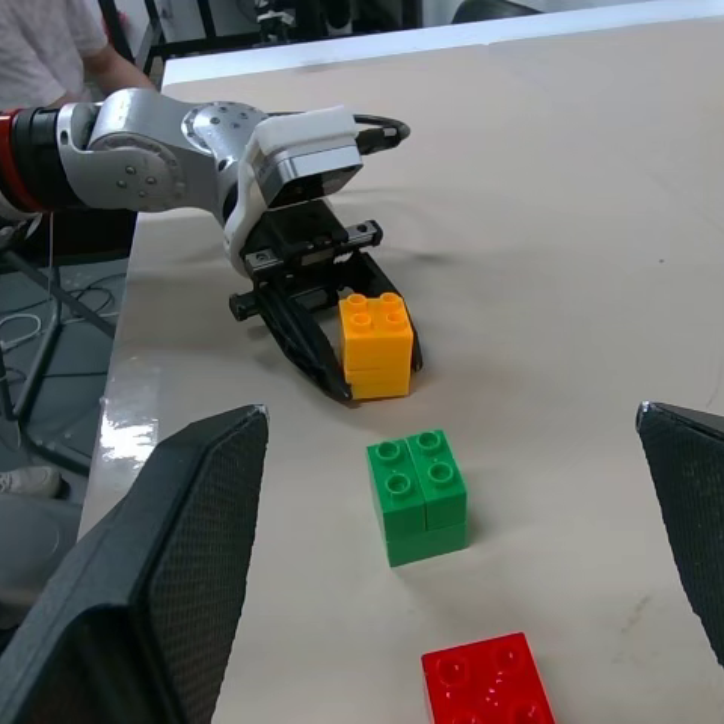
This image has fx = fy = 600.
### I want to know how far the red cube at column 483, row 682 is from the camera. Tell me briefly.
About 16.7 centimetres from the camera.

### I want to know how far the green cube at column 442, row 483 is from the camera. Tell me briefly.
About 20.9 centimetres from the camera.

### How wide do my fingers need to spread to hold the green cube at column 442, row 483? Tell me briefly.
Something like 1.5 centimetres.

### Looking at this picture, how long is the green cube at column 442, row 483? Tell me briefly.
Around 3.6 centimetres long.

